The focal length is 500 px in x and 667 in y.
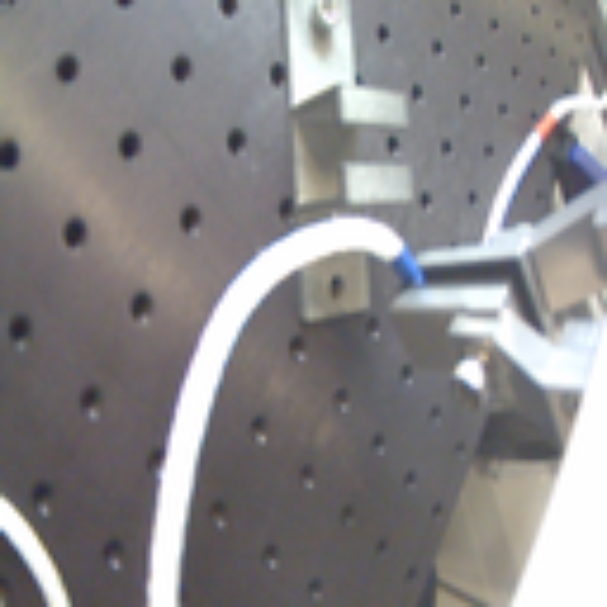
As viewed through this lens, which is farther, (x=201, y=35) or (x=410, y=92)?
(x=410, y=92)

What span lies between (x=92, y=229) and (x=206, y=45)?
5.6 cm

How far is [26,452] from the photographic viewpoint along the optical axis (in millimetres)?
117

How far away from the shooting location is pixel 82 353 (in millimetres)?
126

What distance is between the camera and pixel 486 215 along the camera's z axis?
0.759 feet

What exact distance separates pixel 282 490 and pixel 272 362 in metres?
0.034

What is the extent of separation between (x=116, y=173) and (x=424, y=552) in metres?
0.174

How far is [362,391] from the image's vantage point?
0.186 m

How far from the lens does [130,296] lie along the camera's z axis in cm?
13.4

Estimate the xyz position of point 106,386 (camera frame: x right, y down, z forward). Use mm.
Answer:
(-56, 17, 130)

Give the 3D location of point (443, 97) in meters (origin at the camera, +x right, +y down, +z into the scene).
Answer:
(0.061, -0.071, 0.211)

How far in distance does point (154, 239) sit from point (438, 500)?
0.152 meters

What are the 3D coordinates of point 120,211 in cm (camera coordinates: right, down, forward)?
(-5.2, -2.0, 13.2)

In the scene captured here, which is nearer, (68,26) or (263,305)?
(68,26)

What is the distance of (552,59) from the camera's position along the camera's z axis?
280 millimetres

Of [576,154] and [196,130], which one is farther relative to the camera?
[576,154]

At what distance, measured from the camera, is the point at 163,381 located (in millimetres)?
140

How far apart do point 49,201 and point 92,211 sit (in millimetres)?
12

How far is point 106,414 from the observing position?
130 millimetres

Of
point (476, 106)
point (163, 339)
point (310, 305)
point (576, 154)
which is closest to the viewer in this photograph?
point (163, 339)

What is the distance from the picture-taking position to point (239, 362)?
0.508 feet

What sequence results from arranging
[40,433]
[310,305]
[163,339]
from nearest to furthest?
[40,433] < [163,339] < [310,305]

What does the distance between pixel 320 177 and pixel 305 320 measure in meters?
0.036
